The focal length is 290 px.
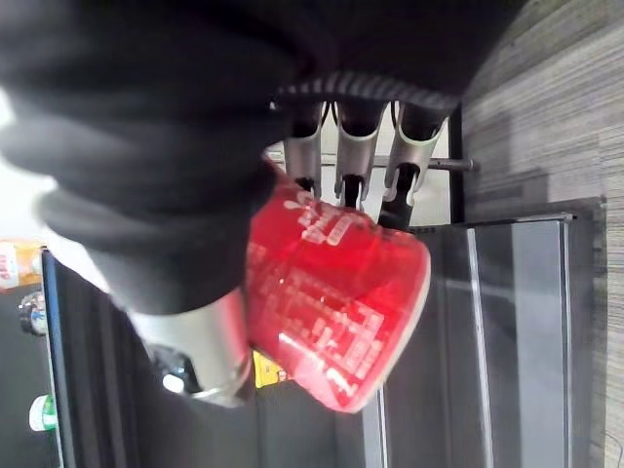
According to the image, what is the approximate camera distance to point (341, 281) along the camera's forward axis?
0.09m

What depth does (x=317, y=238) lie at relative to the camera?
9.6 cm

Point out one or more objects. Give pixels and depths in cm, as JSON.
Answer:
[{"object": "tub", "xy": [340, 293], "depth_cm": 8.8}]

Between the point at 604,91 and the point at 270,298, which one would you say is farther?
the point at 604,91

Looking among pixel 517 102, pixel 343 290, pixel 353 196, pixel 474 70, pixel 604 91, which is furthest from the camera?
pixel 517 102

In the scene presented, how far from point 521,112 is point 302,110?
83.5 centimetres

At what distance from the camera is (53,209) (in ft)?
0.17

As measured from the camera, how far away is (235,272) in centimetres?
7.0

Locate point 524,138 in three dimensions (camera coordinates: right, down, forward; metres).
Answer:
(0.526, -0.255, 0.703)

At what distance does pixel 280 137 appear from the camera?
61 millimetres

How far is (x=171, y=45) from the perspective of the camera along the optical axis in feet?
0.13

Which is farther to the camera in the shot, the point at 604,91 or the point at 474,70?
the point at 604,91

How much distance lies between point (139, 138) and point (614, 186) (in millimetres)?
803

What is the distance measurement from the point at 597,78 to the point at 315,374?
81.3cm

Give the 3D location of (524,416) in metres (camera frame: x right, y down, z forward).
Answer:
(0.479, 0.372, 0.637)

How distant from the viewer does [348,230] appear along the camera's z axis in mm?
97

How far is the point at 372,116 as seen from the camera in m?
0.12

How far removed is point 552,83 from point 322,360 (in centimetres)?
85.3
